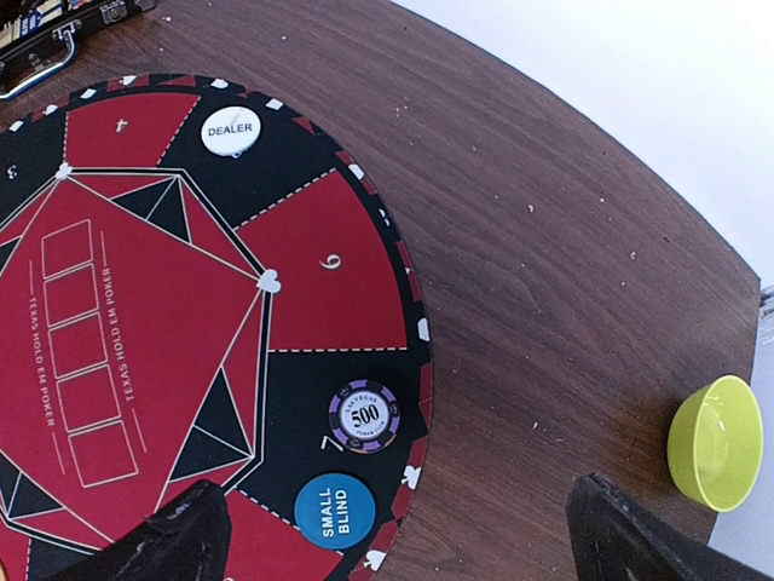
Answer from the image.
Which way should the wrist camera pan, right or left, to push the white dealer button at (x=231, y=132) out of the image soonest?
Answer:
right
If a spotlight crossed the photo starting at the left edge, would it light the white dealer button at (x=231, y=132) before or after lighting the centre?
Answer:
before
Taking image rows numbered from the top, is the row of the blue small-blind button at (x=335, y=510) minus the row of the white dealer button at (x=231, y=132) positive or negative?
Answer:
positive
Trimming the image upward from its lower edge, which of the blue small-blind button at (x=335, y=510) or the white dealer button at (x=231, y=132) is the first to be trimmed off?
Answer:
the blue small-blind button
